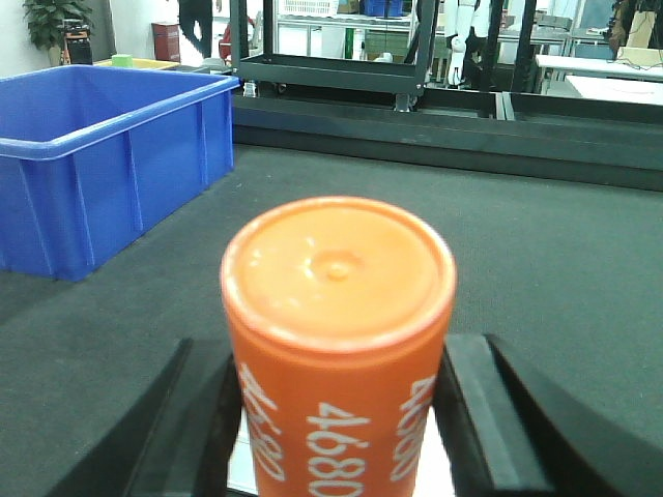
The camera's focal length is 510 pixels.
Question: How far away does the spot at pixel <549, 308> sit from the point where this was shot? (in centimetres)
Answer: 59 centimetres

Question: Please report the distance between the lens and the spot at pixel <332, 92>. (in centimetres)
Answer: 187 centimetres

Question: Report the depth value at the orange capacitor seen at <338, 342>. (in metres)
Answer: 0.08 metres

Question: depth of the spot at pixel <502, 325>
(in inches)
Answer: 22 inches

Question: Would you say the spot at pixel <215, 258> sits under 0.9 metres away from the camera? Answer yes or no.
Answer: Yes

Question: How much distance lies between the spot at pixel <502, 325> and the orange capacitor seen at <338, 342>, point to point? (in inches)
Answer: 20 inches

